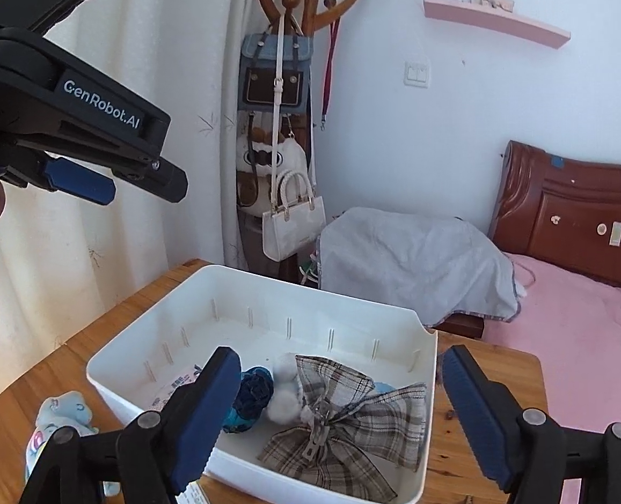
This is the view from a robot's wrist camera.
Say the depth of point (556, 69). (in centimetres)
72.4
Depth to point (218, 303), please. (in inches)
17.0
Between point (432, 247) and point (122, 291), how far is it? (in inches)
27.3
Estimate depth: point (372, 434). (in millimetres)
225
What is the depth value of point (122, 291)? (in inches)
21.0
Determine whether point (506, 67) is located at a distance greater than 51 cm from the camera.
Yes
